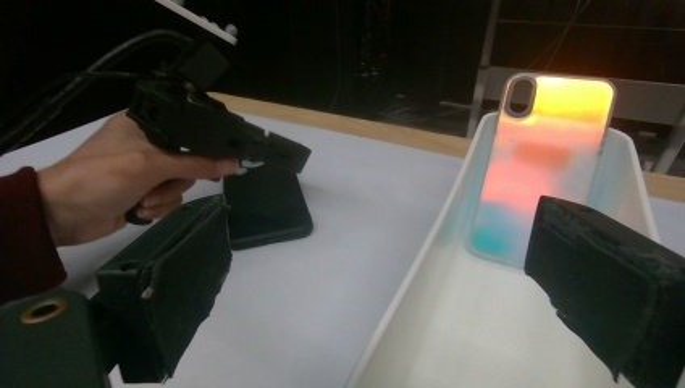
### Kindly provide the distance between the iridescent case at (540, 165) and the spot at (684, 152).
187cm

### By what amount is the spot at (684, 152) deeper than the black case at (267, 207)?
121cm

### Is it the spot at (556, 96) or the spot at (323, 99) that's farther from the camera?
the spot at (323, 99)

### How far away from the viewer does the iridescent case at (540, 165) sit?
26cm

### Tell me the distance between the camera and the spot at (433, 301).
23cm

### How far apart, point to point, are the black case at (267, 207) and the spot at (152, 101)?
14cm

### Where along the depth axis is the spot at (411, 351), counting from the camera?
20cm

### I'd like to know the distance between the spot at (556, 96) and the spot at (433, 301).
17cm

